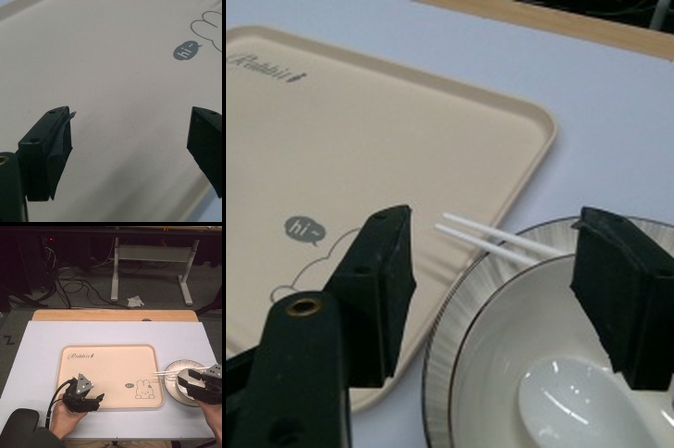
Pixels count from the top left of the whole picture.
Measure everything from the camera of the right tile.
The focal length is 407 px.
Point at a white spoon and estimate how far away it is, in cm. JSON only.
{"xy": [568, 400], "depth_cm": 18.6}
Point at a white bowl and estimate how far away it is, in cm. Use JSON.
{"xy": [512, 316], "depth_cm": 16.2}
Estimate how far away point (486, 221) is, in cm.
26.5
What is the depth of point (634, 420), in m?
0.184
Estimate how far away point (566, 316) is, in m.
0.179
